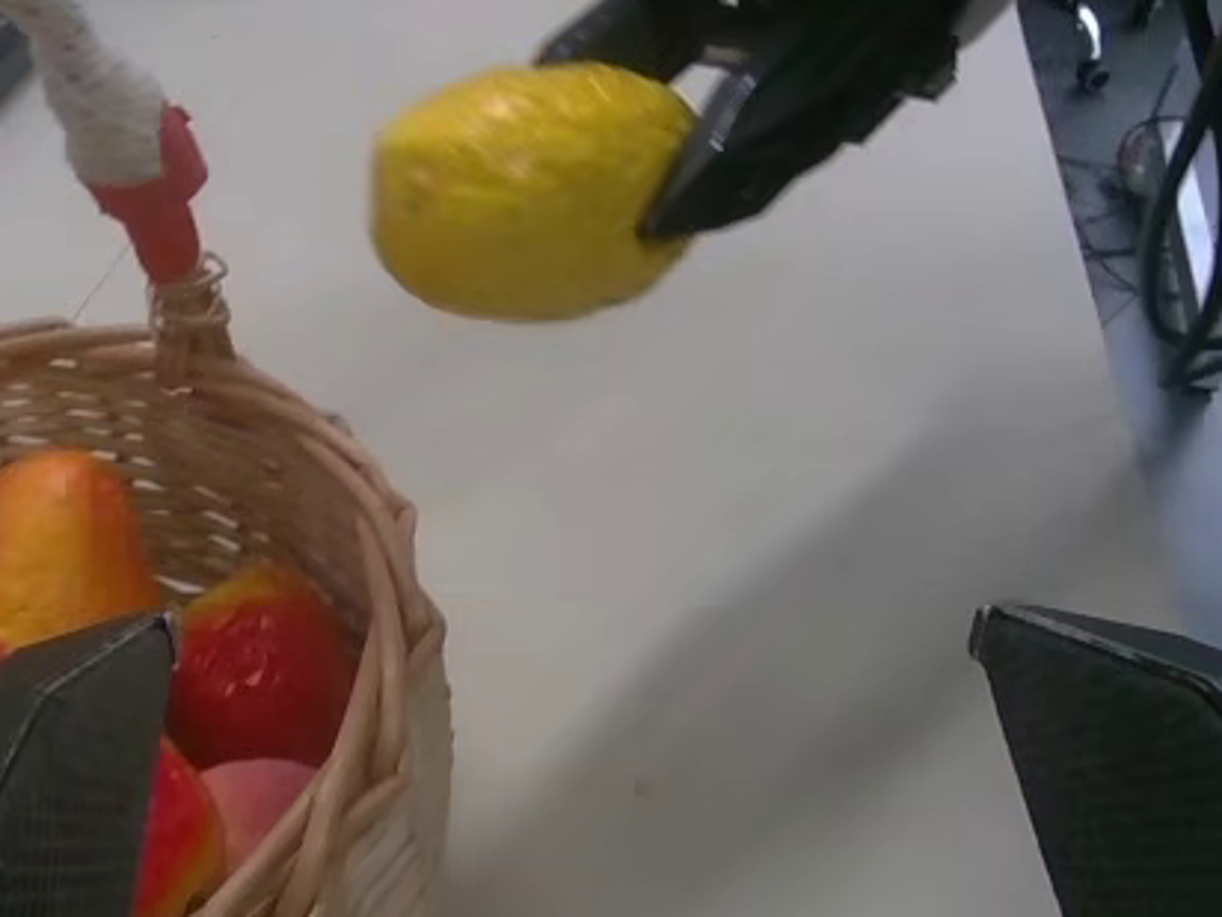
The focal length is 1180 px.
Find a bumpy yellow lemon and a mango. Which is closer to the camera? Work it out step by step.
Bumpy yellow lemon: at (514, 185), depth ≈ 20.7 cm
Mango: at (51, 559), depth ≈ 26.2 cm
Compare the depths: 20.7 < 26.2
Closer: bumpy yellow lemon
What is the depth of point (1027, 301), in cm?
44.0
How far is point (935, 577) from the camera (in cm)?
34.7
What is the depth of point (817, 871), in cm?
28.2
